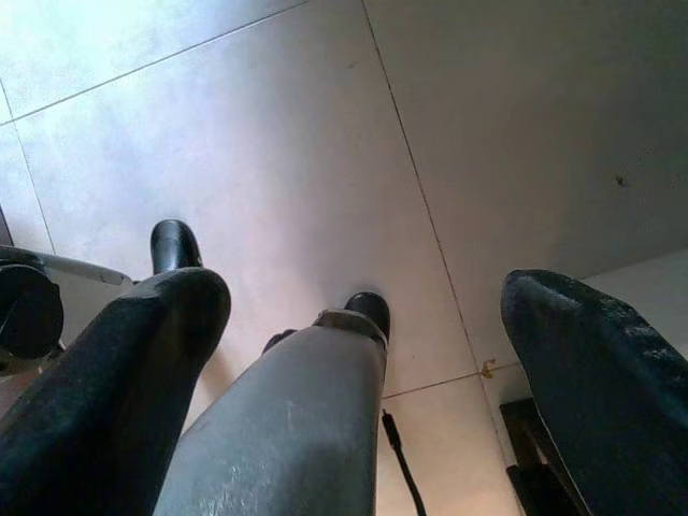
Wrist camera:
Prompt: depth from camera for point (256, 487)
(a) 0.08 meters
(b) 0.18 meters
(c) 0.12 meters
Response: (c)

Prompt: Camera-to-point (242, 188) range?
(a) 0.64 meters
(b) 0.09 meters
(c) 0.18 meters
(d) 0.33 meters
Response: (a)

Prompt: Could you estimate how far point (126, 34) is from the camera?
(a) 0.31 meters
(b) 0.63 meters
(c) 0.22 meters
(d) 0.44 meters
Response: (b)

